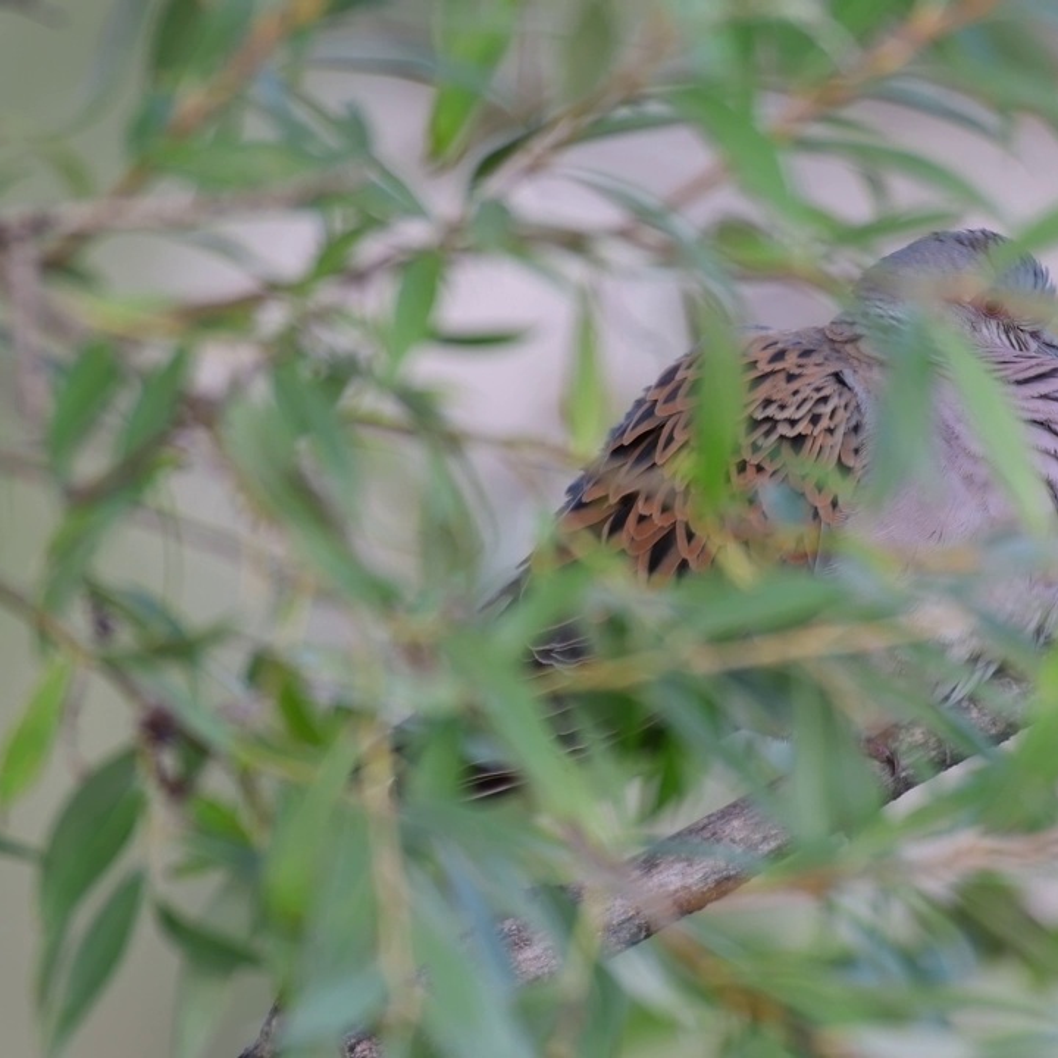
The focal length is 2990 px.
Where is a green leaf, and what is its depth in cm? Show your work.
Location: (84, 851)
Edges: (38, 1005), (125, 748)
Apparent span = √((125 - 38)² + (1005 - 748)²) = 271 px
True span ≈ 5.7 cm
Depth = focal length · true span / apparent span = 2990 · 5.7 / 271 = 62.9 cm
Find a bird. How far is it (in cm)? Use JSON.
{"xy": [838, 448], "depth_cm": 67.8}
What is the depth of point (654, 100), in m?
0.585
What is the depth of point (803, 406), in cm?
68.5
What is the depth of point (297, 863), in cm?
52.8
